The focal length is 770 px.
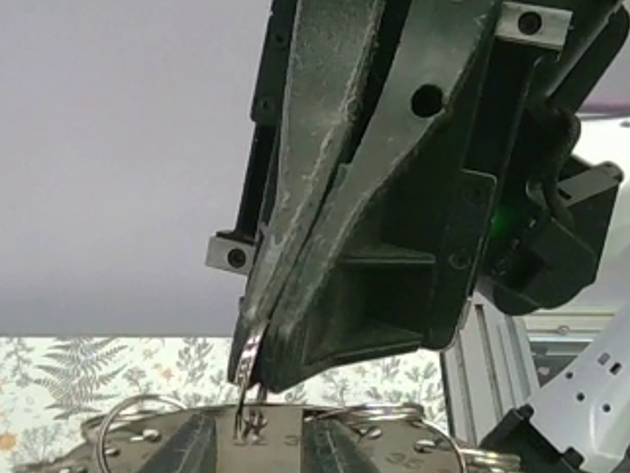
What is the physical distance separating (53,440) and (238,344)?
25.53 inches

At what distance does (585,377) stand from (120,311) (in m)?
0.55

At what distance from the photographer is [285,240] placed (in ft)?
0.51

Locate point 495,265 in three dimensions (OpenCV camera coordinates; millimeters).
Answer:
(72, 12, 313)

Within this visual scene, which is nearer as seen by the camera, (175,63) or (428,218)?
(428,218)

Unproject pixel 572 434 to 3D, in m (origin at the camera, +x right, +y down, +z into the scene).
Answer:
(0.171, 0.132, 0.505)

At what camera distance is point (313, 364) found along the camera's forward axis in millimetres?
159

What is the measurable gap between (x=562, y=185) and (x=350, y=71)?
0.576ft

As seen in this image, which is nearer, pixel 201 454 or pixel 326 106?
pixel 201 454

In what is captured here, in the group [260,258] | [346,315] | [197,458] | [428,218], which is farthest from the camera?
[428,218]

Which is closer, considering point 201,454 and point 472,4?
point 201,454

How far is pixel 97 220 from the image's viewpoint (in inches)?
31.87

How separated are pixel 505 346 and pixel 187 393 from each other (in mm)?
340

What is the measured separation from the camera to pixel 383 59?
19.3cm

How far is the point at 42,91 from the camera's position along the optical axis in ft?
2.39

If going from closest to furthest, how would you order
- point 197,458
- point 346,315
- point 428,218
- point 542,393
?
1. point 197,458
2. point 346,315
3. point 428,218
4. point 542,393

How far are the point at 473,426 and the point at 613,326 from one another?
0.811 feet

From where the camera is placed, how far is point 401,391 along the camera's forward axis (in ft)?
2.50

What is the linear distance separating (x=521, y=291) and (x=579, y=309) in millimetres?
584

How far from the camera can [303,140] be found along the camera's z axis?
17.7 cm

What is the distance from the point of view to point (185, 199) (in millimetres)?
794

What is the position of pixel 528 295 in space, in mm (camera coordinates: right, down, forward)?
(89, 25, 323)

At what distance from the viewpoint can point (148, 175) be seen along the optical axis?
0.78m
